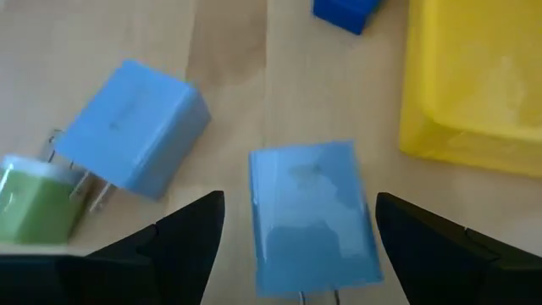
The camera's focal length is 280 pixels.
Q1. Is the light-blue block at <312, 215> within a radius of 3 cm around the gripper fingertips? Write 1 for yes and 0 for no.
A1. 1

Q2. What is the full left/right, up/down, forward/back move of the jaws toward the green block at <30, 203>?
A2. 10.9 cm left / 0.1 cm down / 0.0 cm back

